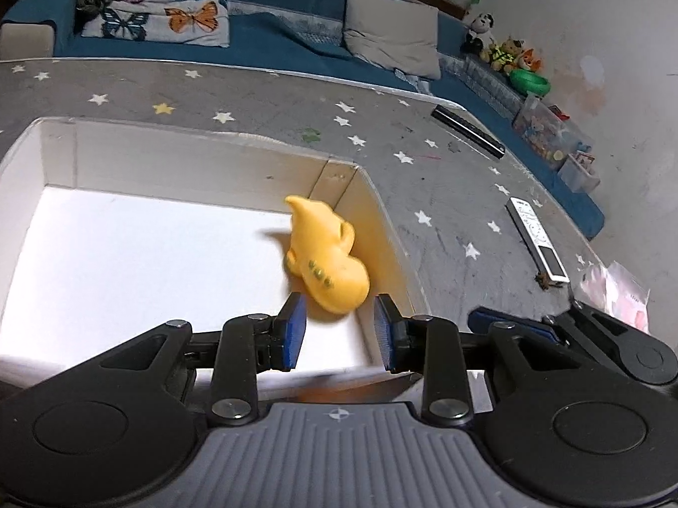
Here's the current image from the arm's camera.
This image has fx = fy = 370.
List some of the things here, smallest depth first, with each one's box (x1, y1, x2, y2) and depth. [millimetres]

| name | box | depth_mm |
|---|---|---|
| yellow toy | [285, 196, 370, 314] | 273 |
| clear plastic bag | [574, 262, 649, 334] | 371 |
| white remote control | [506, 198, 570, 287] | 432 |
| clear plastic container | [558, 155, 600, 193] | 1657 |
| clear plastic container | [513, 95, 584, 170] | 1767 |
| green bowl | [509, 69, 551, 97] | 1939 |
| panda plush toy | [460, 14, 494, 56] | 2254 |

